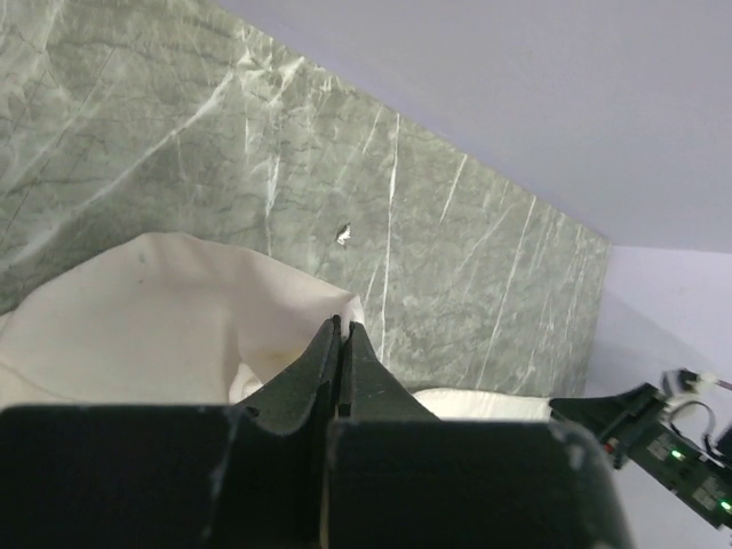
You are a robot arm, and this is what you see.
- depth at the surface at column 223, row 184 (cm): 21.9
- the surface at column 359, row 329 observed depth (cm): 13.4
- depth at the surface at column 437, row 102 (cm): 28.7
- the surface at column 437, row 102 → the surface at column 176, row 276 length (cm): 19.2
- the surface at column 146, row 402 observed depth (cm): 20.8
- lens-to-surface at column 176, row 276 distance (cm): 21.2
